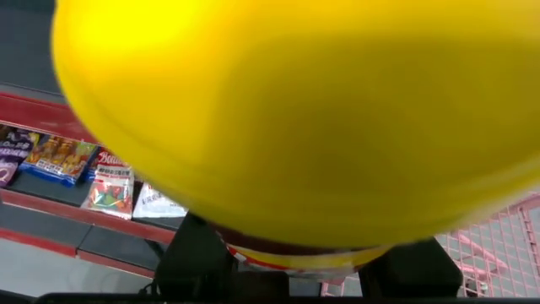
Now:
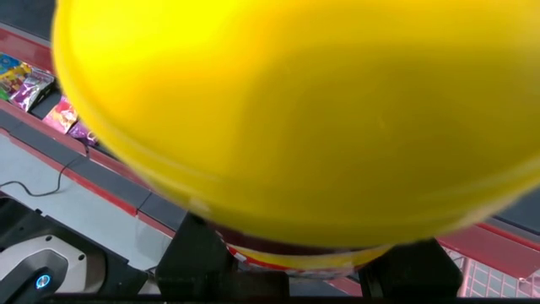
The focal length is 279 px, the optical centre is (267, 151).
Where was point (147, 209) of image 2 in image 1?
[90, 247]
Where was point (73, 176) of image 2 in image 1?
out of view
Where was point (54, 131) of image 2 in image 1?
out of view
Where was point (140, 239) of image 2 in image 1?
[85, 280]
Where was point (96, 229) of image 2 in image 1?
[26, 283]
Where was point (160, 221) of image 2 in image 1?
[106, 255]
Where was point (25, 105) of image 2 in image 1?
out of view
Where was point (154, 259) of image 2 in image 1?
hidden
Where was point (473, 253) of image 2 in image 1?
hidden
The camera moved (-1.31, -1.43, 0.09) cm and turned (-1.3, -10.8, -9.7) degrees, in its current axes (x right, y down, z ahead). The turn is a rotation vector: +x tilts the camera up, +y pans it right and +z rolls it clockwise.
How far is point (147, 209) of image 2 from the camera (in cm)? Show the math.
Match in image 1: (90, 247)
Lens distortion: small
With the camera's turn undone = (90, 247) rotated by (1.3, 10.8, 9.7) degrees = (146, 207)
Disparity in y = 207 - 209 = -2 px, too small to triangulate
Estimated depth: about 112.9 cm
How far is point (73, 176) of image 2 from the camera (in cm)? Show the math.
Match in image 1: out of view, so can't triangulate
Estimated depth: about 123.2 cm
